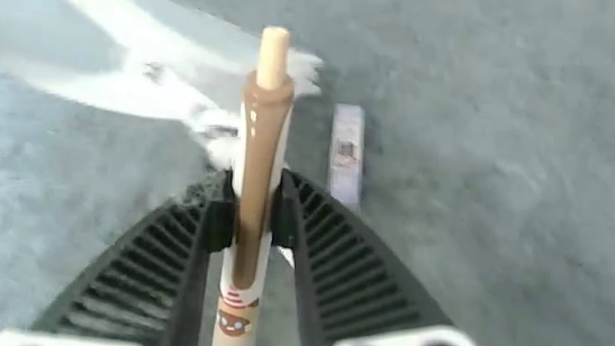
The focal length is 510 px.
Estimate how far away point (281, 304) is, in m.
0.281
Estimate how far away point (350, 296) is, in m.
0.092
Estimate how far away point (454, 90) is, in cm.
35.8
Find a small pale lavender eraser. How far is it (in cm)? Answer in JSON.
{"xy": [347, 128], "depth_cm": 33.2}
